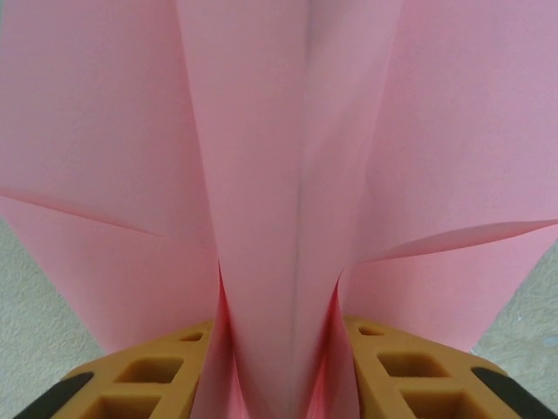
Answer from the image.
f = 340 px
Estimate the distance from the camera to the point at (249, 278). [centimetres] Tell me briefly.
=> Looks like 8 cm.
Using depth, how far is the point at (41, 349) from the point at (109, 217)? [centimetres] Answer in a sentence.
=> The distance is about 5 cm.
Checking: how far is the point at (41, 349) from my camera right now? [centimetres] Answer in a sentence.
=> Its depth is about 10 cm.
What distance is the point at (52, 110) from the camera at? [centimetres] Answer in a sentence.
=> The point at (52, 110) sits about 8 cm away.
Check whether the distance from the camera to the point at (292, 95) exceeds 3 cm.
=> yep
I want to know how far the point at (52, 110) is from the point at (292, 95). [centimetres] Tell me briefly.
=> Around 6 cm, point to point.
